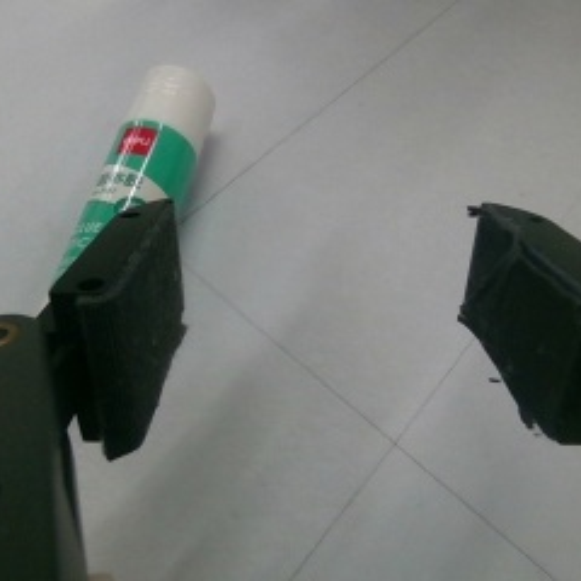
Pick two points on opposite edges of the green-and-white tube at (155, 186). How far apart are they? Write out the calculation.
True size: about 2.4 cm
Opposite edges: (104, 163), (183, 199)
Size in pixels = sqrt((183 - 104)^2 + (199 - 163)^2) = 87 px
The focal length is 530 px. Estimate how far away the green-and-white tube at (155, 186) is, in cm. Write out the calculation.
Distance = focal length * true size / size in pixels = 530 * 2.4 / 87 = 14.6 cm
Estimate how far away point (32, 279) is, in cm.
15.6
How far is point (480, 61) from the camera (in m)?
0.215
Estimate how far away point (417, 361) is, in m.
0.151
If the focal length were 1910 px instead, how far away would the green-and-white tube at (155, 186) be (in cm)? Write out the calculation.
Distance = focal length * true size / size in pixels = 1910 * 2.4 / 87 = 52.7 cm
